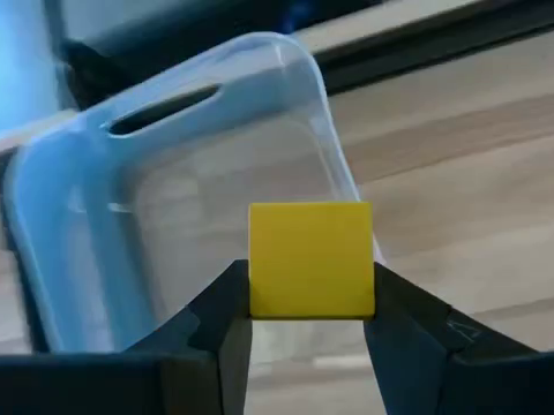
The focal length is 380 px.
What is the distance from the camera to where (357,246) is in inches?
3.54

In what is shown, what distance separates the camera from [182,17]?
226 mm

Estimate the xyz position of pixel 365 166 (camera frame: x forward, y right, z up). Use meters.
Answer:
(0.207, 0.049, 0.023)

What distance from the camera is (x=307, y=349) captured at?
0.209 metres

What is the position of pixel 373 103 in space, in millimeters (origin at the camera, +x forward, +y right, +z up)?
(208, 53, 58)

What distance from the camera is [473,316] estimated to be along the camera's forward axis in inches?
7.67

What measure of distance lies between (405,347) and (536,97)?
0.597 ft

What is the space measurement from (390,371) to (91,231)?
0.189 metres

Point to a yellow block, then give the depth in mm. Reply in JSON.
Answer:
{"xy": [311, 261], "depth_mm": 89}

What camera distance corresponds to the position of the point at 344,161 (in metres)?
0.209

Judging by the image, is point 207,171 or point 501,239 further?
point 207,171

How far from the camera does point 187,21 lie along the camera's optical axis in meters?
0.226

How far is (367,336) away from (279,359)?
129 millimetres

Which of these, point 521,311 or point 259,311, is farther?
point 521,311

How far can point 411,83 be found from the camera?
0.670 ft

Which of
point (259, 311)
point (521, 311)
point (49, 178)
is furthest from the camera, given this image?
point (49, 178)

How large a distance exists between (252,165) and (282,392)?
131mm

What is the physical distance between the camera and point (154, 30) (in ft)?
0.752
